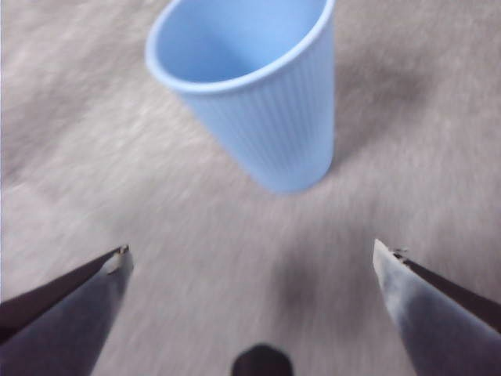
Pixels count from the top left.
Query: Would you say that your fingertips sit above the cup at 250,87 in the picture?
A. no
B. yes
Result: A
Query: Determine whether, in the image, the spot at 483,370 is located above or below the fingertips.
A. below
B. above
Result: A
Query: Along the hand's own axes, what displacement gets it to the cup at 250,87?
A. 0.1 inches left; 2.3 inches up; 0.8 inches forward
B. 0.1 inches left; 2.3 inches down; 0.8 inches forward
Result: A
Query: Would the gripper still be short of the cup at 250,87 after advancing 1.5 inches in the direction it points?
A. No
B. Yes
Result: A
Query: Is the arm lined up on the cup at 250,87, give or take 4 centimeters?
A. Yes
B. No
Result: B
